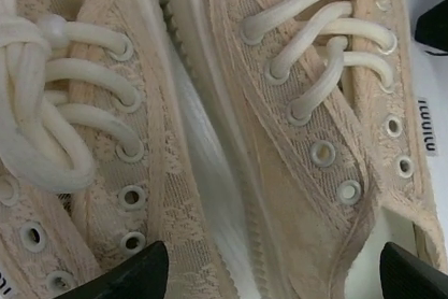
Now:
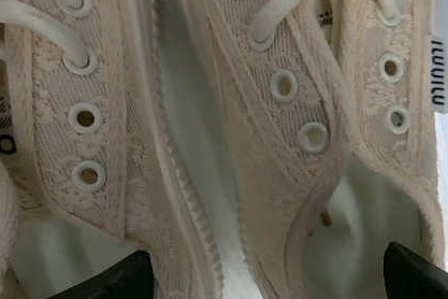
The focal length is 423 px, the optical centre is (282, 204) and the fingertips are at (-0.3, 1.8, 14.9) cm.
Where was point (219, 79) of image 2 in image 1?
[257, 149]
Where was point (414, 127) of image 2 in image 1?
[416, 170]
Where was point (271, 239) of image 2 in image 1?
[315, 279]
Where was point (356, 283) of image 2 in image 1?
out of view
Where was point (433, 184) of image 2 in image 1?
[434, 213]
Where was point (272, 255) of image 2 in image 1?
[317, 292]
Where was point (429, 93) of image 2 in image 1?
[423, 142]
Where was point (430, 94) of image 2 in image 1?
[424, 142]
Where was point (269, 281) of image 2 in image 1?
out of view
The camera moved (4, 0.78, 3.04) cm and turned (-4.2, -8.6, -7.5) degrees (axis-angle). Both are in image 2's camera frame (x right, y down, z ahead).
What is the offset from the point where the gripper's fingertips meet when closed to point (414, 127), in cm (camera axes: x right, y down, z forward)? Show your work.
In image 1: (416, 170)
Lens distortion: small
With the camera's turn undone = (416, 170) rotated by (4.2, 8.6, 7.5) degrees = (497, 159)
Shift in x = 497 - 414 = 83 px
Pixels from centre = 497 - 282 = 215 px
Depth = (focal length * move right - pixels from centre * move ahead) / shift = (423 * 4 - 215 * 3.04) / 83 = (1692 - 653.6) / 83 = 1038.4 / 83 = 12.5 cm
Right of the camera = (x - centre x) * depth / focal length = (414 - 282) * 12.5 / 423 = 3.9 cm
Down from the camera = (y - centre y) * depth / focal length = (127 - 204) * 12.5 / 423 = -2.3 cm
From the fingertips = (right, down, depth) - fingertips = (3.9, -2.3, 12.5) - (-0.3, 1.8, 14.9) = (4.2, -4.1, -2.4) cm
Between the fingers? no
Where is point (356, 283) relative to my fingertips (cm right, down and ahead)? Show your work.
In image 1: out of view, so can't triangulate
Estimated depth ~ 15.4 cm
Right of the camera = (x - centre x) * depth / focal length = (356 - 282) * 15.4 / 423 = 2.7 cm
Down from the camera = (y - centre y) * depth / focal length = (283 - 204) * 15.4 / 423 = 2.9 cm
From the fingertips = (right, down, depth) - fingertips = (2.7, 2.9, 15.4) - (-0.3, 1.8, 14.9) = (3.0, 1.1, 0.5) cm
Between the fingers? maybe
